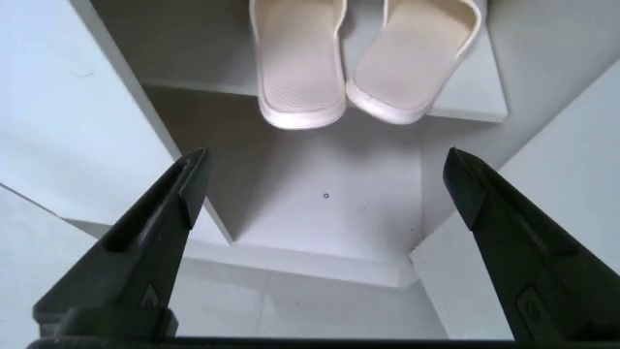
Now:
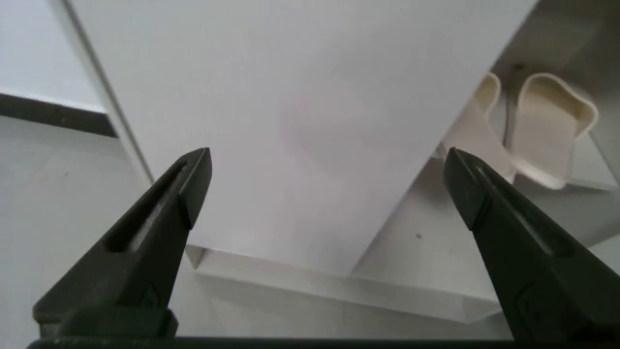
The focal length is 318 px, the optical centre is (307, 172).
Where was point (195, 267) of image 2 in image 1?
hidden
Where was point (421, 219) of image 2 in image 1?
[333, 174]
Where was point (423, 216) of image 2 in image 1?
[336, 171]
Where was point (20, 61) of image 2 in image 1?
out of view
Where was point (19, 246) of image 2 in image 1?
out of view
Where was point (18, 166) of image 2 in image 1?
out of view
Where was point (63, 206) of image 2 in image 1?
out of view
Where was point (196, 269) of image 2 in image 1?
hidden
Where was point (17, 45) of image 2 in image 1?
out of view
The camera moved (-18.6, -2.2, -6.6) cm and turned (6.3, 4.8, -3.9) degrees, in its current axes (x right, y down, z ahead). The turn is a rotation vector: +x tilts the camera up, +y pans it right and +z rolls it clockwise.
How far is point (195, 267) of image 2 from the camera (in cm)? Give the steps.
In image 1: hidden, so can't triangulate
Depth by eye ≈ 54.8 cm
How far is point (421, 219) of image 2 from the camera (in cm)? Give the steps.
In image 1: (333, 174)
Lens distortion: small
With the camera's turn undone = (333, 174) rotated by (-6.3, -4.8, 3.9) degrees = (305, 210)
Disparity in x = 305 − 421 = -116 px
Pixels from centre = 305 − 307 = -2 px
Depth = (focal length × move right − pixels from centre × move ahead) / disparity = (318 × (-18.6) − (-2) × (-6.6)) / (-116) = (-5914.8 − 13.2) / (-116) = -5928 / (-116) = 51.1 cm
